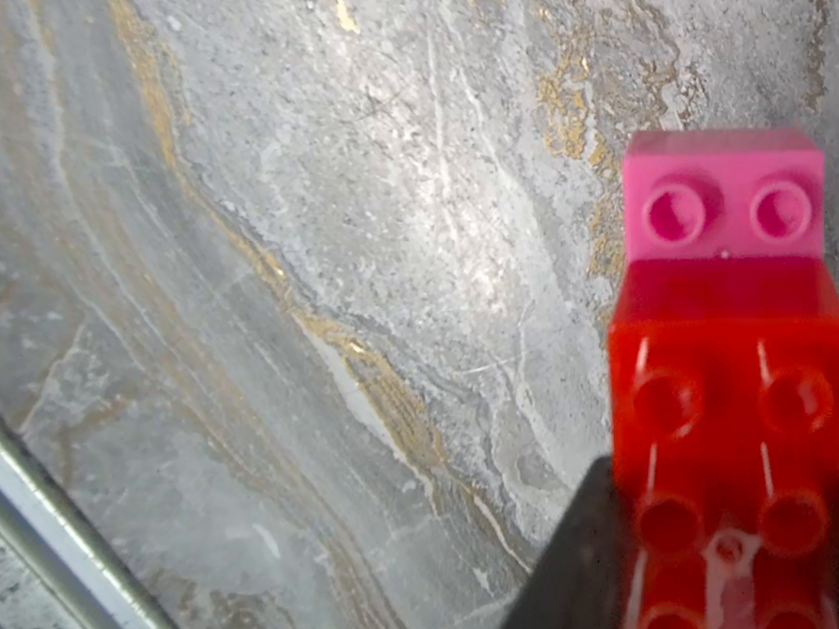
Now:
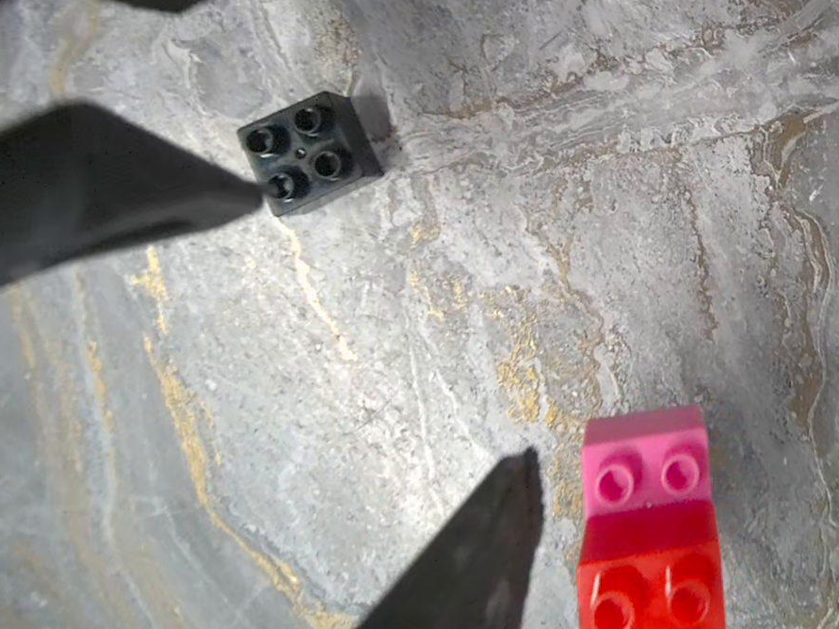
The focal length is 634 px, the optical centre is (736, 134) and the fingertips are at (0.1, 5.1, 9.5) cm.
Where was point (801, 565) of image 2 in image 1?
out of view
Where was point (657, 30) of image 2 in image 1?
out of view
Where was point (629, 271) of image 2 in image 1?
out of view
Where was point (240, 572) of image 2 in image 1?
[218, 251]
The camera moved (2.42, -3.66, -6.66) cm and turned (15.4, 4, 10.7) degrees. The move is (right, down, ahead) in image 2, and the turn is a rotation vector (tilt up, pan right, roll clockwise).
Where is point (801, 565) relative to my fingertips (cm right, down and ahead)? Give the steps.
Same point in image 1: out of view, so can't triangulate
Depth ~ 26.2 cm
Right of the camera ~ 2.7 cm
Down from the camera ~ 16.7 cm
From the fingertips = (right, down, depth) - fingertips = (2.7, 16.7, 26.2) - (0.1, 5.1, 9.5) = (2.6, 11.6, 16.7) cm
If I closed now, would that point be between the fingertips? no
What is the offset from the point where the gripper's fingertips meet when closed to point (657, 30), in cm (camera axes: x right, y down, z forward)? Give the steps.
Same point in image 1: out of view, so can't triangulate
Depth ~ 26.4 cm
Right of the camera ~ -3.3 cm
Down from the camera ~ -4.0 cm
From the fingertips = (right, down, depth) - fingertips = (-3.3, -4.0, 26.4) - (0.1, 5.1, 9.5) = (-3.4, -9.1, 16.9) cm
If I closed now, would that point be between the fingertips? no
